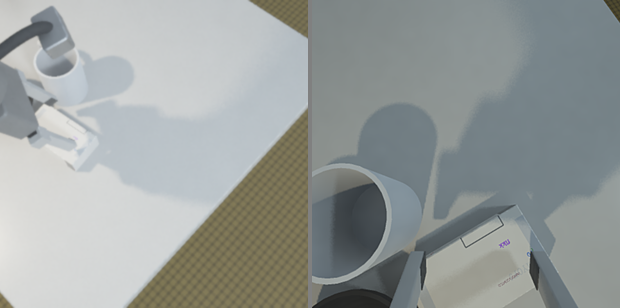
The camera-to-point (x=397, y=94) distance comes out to 242 millimeters.
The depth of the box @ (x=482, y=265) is 174 millimeters.
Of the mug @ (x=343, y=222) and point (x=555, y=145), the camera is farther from point (x=555, y=145).
